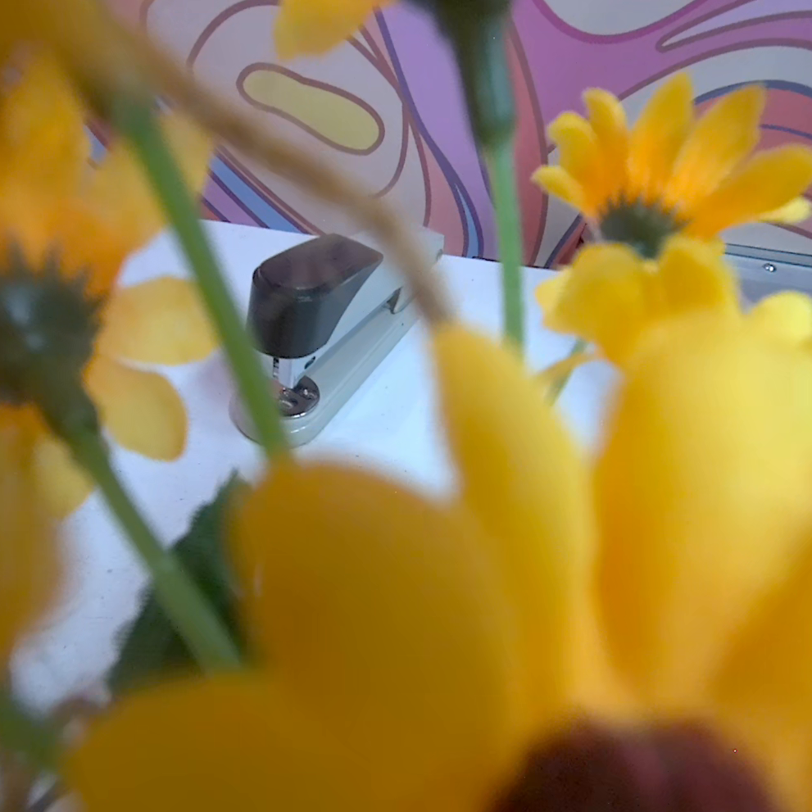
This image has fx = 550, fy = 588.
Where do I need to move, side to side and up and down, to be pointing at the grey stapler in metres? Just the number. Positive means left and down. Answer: (0.016, -0.044)
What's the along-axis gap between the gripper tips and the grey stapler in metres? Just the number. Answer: 0.144
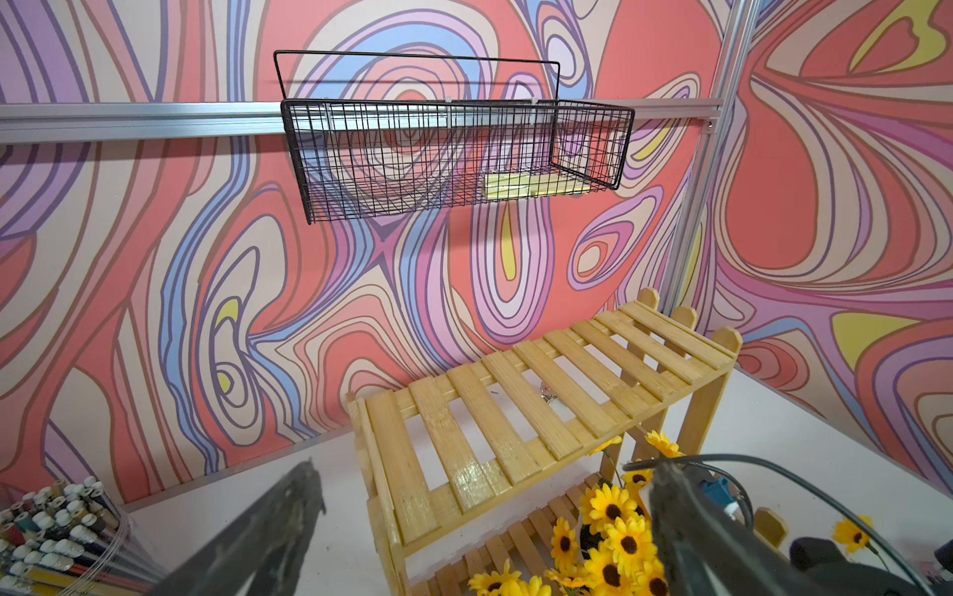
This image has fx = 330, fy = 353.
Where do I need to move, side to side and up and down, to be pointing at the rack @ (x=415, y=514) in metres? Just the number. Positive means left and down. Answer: (0.032, 0.081)
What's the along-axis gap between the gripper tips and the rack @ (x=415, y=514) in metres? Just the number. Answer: 0.041
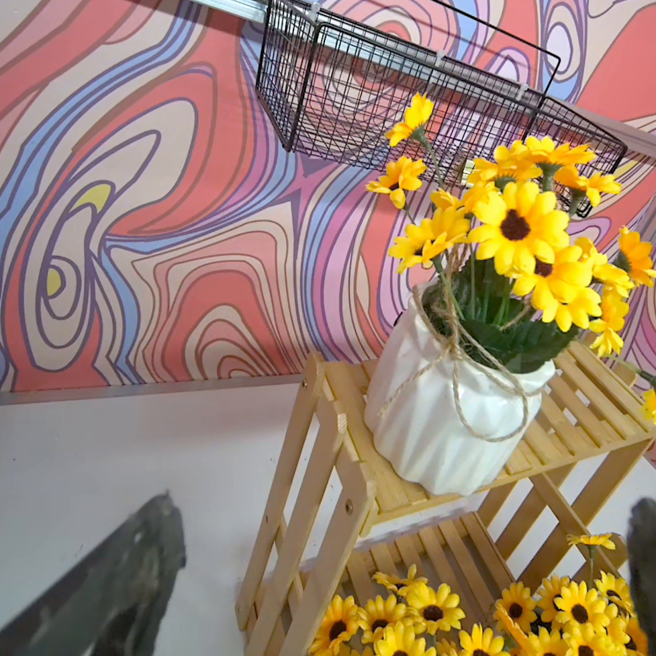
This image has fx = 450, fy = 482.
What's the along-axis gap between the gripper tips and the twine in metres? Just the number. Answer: 0.109
